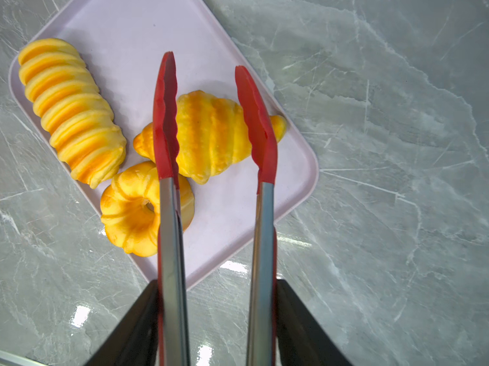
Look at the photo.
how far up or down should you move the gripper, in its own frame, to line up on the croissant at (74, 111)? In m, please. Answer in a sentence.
For the arm to point straight at the croissant at (74, 111), its up/down shift in gripper coordinates is 0.038 metres up.
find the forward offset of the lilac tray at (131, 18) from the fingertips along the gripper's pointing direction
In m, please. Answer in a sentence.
Looking down the gripper's axis, the fingertips are behind the lilac tray at (131, 18) by 0.219 metres.
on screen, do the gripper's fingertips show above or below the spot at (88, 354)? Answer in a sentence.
In the image, the gripper's fingertips are above the spot at (88, 354).
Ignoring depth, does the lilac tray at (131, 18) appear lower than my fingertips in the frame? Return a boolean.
False.
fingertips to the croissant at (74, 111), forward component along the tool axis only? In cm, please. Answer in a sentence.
Only counting the approach direction, the croissant at (74, 111) is forward of the fingertip plane by 14.6 centimetres.
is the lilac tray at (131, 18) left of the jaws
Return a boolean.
True
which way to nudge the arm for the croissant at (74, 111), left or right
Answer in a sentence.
The croissant at (74, 111) is positioned to the gripper's left.
